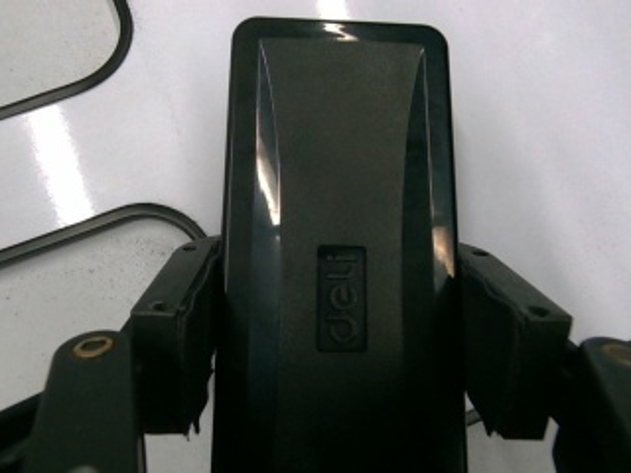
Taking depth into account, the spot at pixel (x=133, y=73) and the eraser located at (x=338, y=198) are 8 centimetres apart.
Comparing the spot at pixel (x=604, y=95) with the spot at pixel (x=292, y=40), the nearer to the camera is the spot at pixel (x=292, y=40).
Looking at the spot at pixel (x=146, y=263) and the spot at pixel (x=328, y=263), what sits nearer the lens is the spot at pixel (x=328, y=263).
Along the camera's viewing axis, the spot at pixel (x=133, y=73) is 12 centimetres out.
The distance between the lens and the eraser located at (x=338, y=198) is 8 centimetres.
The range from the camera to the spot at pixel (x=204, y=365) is 7 centimetres.
